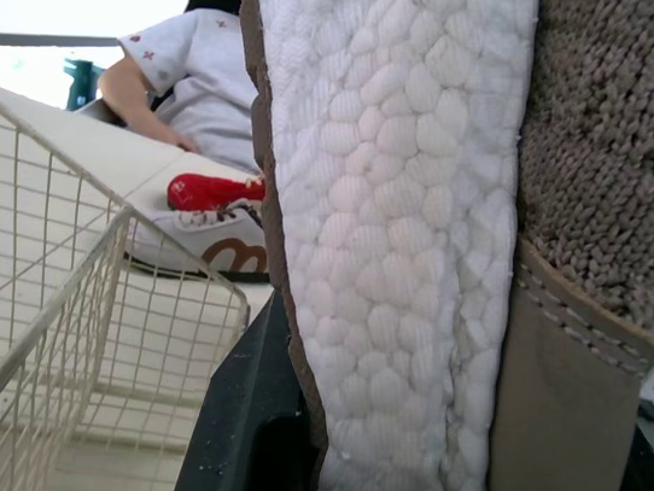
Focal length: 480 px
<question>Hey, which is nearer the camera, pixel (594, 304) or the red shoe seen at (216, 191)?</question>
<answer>Pixel (594, 304)</answer>
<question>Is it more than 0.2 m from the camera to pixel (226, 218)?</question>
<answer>Yes</answer>
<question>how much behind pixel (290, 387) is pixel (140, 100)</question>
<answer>0.976 m</answer>
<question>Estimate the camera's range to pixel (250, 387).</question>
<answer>0.062 m</answer>
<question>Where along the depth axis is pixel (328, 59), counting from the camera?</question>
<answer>0.058 m</answer>
